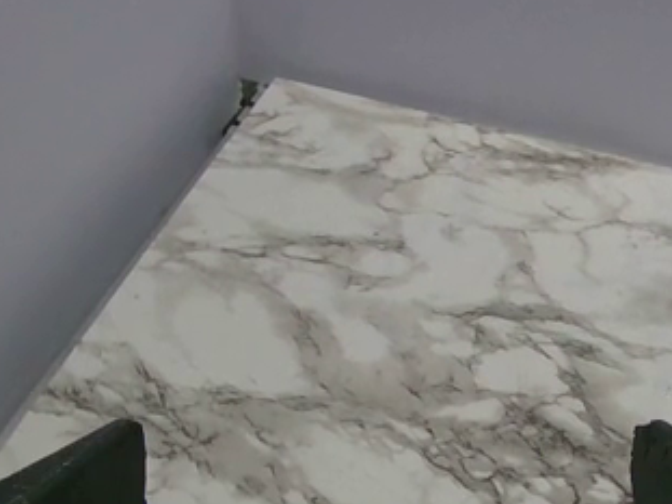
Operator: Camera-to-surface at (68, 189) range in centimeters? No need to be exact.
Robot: 56
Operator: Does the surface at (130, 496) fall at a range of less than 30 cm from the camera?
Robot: yes
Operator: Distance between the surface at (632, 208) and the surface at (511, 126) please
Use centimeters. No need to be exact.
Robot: 13
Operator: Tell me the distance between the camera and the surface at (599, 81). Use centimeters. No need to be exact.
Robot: 66
